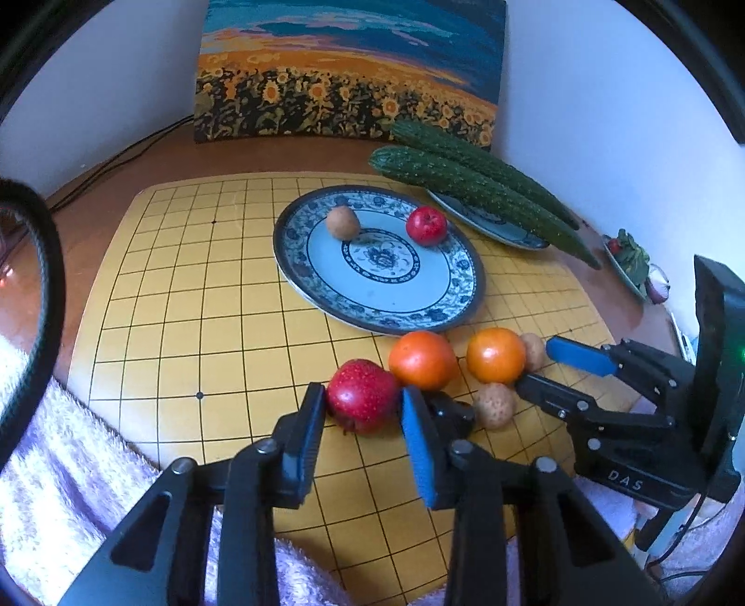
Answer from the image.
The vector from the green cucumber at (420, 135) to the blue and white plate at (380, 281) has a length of 0.216 m.
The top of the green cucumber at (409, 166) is 0.051 m above the table.
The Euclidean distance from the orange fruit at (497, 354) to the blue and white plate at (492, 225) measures 0.184 m.
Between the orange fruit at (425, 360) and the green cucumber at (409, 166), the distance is 0.178 m.
